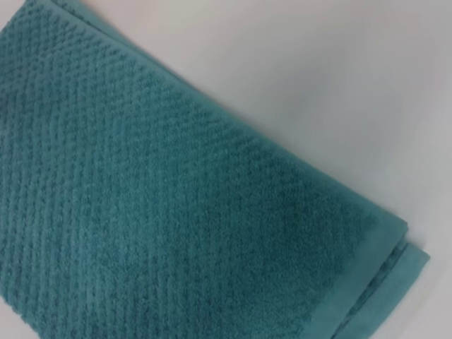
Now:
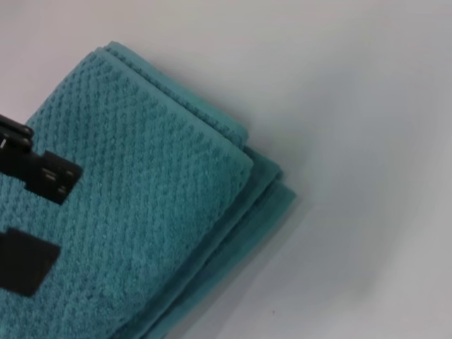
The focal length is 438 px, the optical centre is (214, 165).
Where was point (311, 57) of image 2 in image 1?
[347, 37]
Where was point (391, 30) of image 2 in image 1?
[433, 12]
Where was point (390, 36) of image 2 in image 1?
[431, 19]
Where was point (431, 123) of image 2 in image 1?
out of view
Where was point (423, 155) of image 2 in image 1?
out of view
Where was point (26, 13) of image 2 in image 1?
out of view
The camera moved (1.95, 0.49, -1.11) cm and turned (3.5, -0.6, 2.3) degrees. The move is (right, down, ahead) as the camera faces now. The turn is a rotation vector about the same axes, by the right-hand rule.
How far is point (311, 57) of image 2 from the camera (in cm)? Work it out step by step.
Same point in image 1: (347, 37)
Lens distortion: small
Without the rotation = (347, 37) rotated by (-3.5, 0.6, -2.3) degrees = (345, 60)
Parallax in x = 345 - 311 = 34 px
Pixels from centre = 345 - 214 = 131 px
Depth = (focal length × move right - pixels from centre × move ahead) / parallax = (438 × 1.95 - 131 × (-1.11)) / 34 = (854.1 - (-145.41)) / 34 = 999.51 / 34 = 29.4 cm
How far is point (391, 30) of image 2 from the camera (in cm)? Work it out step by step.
Same point in image 1: (433, 12)
Lens distortion: small
Without the rotation = (433, 12) rotated by (-3.5, 0.6, -2.3) degrees = (429, 32)
Parallax in x = 429 - 391 = 38 px
Pixels from centre = 429 - 214 = 215 px
Depth = (focal length × move right - pixels from centre × move ahead) / parallax = (438 × 1.95 - 215 × (-1.11)) / 38 = (854.1 - (-238.65)) / 38 = 1092.75 / 38 = 28.8 cm
